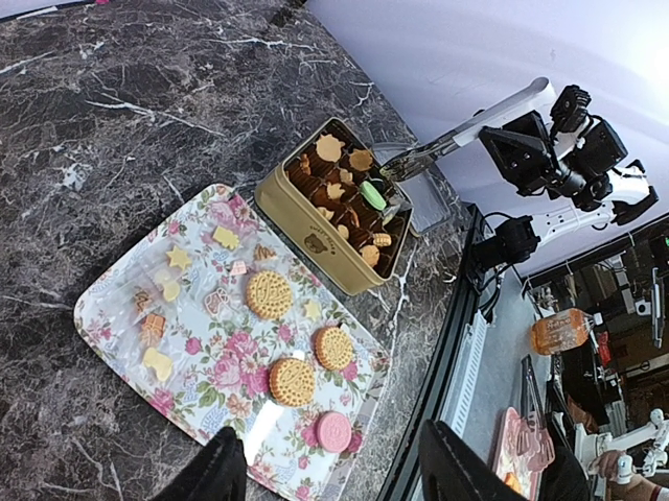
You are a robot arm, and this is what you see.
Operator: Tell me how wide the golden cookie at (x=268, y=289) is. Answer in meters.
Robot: 0.048
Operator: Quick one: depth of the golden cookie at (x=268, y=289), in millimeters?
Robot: 344
